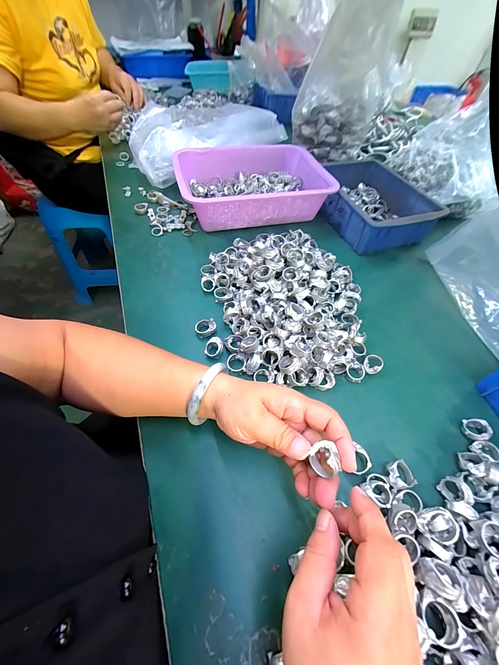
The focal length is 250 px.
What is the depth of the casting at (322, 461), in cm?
19.5
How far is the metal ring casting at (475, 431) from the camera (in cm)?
30.0
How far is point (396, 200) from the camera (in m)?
0.515
